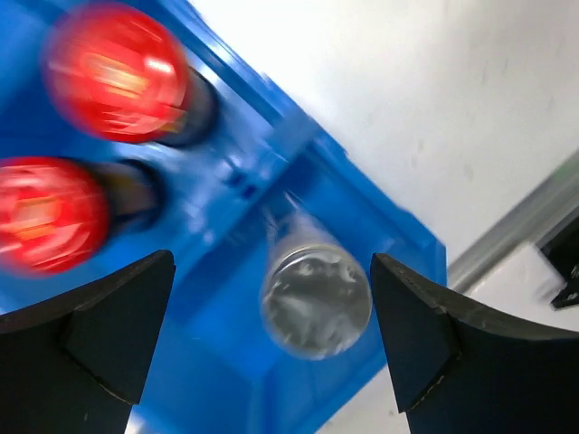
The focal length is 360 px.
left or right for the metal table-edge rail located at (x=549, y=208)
Right, I think.
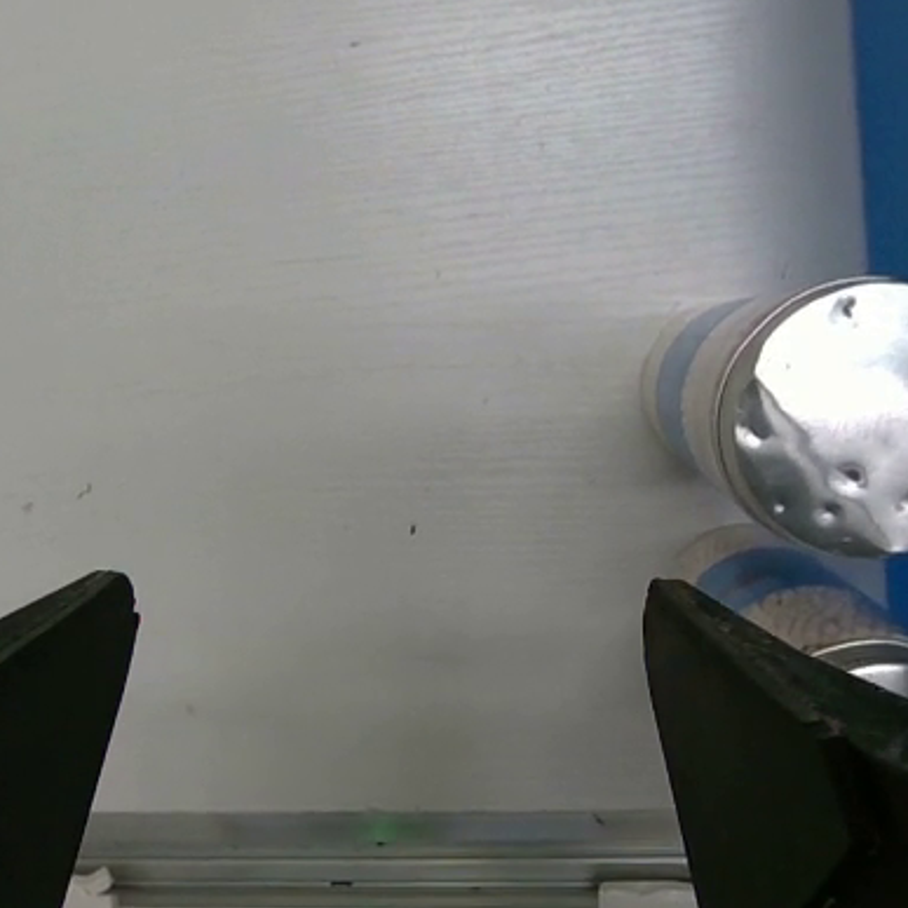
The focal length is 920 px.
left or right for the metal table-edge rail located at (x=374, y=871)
Left, I think.
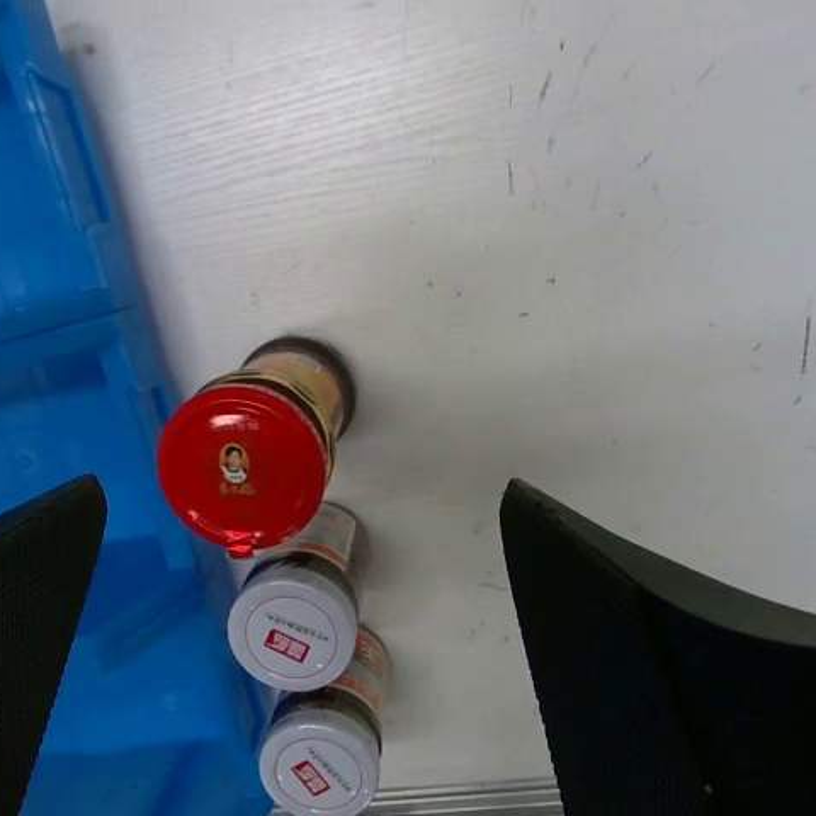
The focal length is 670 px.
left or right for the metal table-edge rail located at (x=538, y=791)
Right, I think.
